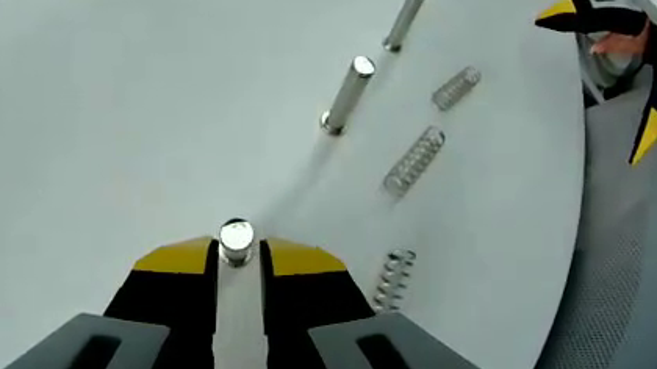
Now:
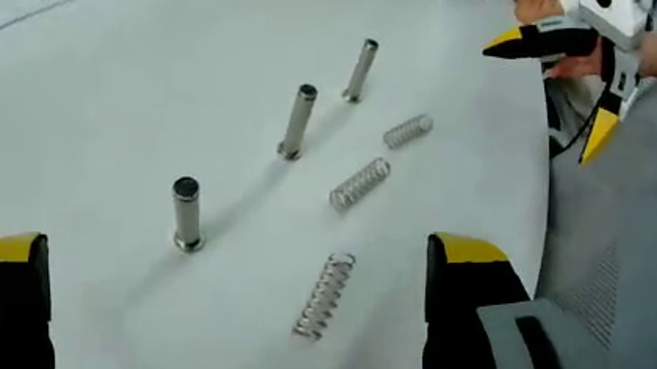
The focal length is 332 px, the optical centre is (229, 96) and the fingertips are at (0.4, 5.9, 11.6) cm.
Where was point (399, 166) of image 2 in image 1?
[452, 132]
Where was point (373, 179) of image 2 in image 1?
[428, 152]
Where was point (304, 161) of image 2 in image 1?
[350, 135]
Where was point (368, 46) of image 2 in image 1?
out of view
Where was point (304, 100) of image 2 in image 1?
[357, 77]
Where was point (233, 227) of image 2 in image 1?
[283, 229]
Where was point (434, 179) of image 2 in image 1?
[487, 145]
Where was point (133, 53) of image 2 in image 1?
[131, 13]
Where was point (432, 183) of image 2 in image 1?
[486, 151]
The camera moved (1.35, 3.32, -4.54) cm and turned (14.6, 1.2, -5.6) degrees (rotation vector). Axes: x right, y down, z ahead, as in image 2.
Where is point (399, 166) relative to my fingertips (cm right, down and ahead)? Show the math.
In image 1: (452, 132)
Lens distortion: noticeable, but triangulation still works here
Without the rotation = (452, 132) rotated by (-14.6, -1.2, 5.6) degrees = (448, 244)
Parallax in y = 244 − 166 = 78 px
Pixels from centre = 244 − 96 = 148 px
Depth = (focal length × move down − pixels from centre × move ahead) ÷ parallax = (332 × 3.32 − 148 × (-4.54)) ÷ 78 = (1102.24 − (-671.92)) ÷ 78 = 1774.16 ÷ 78 = 22.7 cm
Right of the camera ≈ 13.1 cm
Down from the camera ≈ 5.4 cm
Offset = (right, down, depth) − fingertips = (13.1, 5.4, 22.7) − (0.4, 5.9, 11.6) = (12.7, -0.5, 11.1) cm
Is that point where the fingertips would close? no
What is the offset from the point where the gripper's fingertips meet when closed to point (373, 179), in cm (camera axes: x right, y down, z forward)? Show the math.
In image 1: (428, 152)
Lens distortion: noticeable, but triangulation still works here
Without the rotation = (428, 152) rotated by (-14.6, -1.2, 5.6) degrees = (424, 265)
Parallax in y = 265 − 179 = 86 px
Pixels from centre = 265 − 96 = 169 px
Depth = (focal length × move down − pixels from centre × move ahead) ÷ parallax = (332 × 3.32 − 169 × (-4.54)) ÷ 86 = (1102.24 − (-767.26)) ÷ 86 = 1869.5 ÷ 86 = 21.7 cm
Right of the camera ≈ 10.3 cm
Down from the camera ≈ 5.9 cm
Offset = (right, down, depth) − fingertips = (10.3, 5.9, 21.7) − (0.4, 5.9, 11.6) = (9.9, 0.0, 10.1) cm
Is that point where the fingertips would close? no
